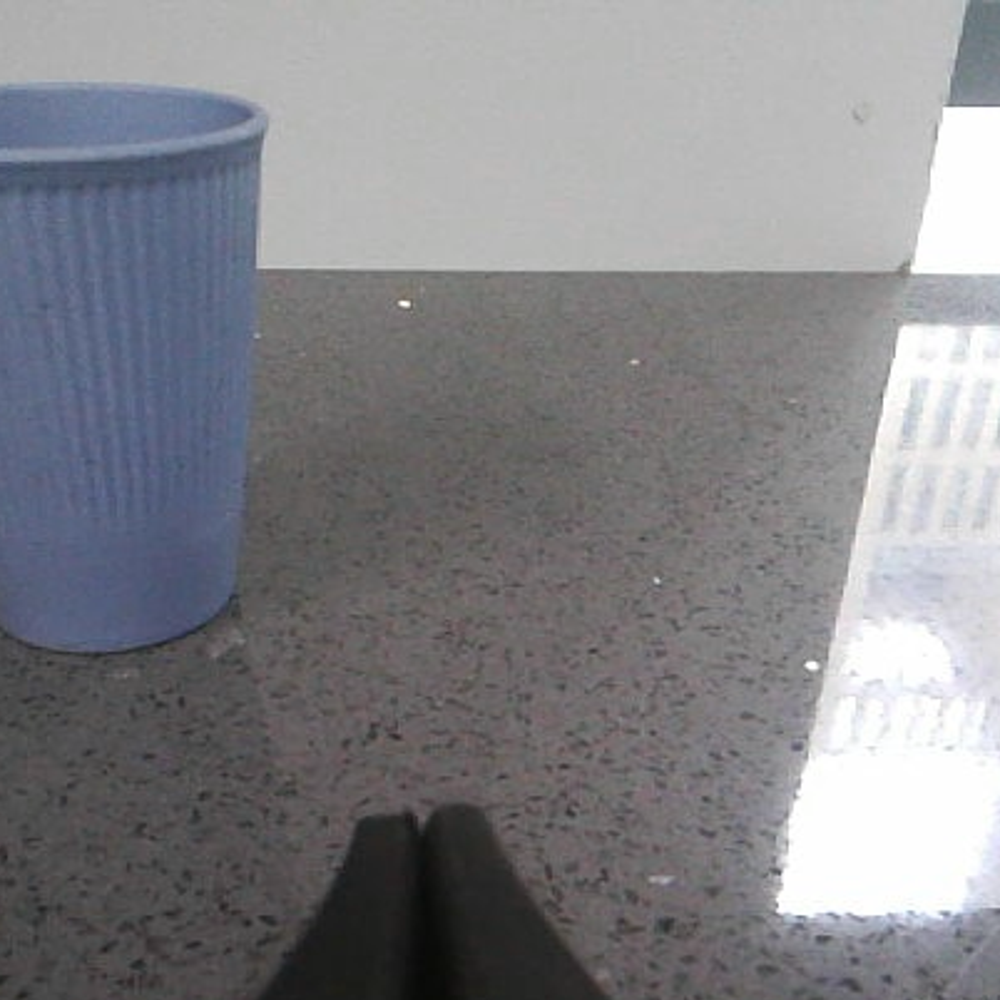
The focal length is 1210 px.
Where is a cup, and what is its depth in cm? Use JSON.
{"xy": [65, 374], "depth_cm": 22.0}
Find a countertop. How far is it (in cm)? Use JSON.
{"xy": [575, 573], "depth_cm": 30.7}
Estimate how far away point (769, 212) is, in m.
0.532
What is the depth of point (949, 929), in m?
0.202
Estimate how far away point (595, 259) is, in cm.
54.3
